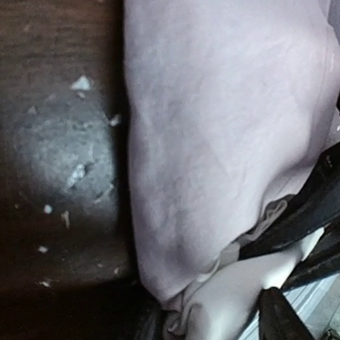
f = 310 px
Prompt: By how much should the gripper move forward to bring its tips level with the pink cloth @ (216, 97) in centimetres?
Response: Ignoring sideways offset, the pink cloth @ (216, 97) is ahead of the fingertips along the gripper's pointing direction by 1.1 centimeters.

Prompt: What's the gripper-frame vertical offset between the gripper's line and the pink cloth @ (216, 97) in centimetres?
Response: The up/down offset of the pink cloth @ (216, 97) from the tool axis, in the gripper's own frame, is 6.5 centimeters up.

